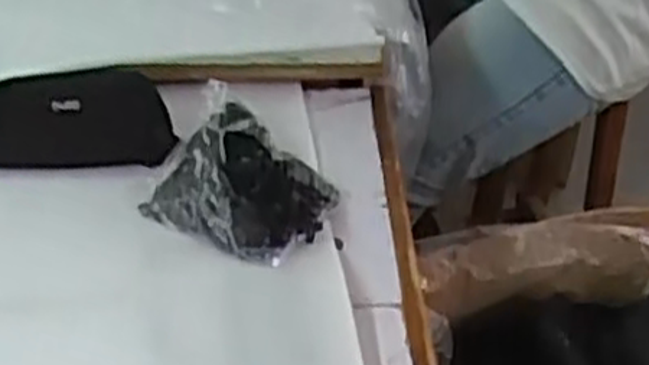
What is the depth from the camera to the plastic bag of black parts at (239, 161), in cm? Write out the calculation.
Edges: (175, 145), (323, 229)
True span across the line of sight ~ 15.1 cm
Apparent span = sqrt((323 - 175)**2 + (229 - 145)**2) = 170 px
Focal length ~ 1030 px
Depth = focal length * true span / apparent span = 1030 * 15.1 / 170 = 91.5 cm
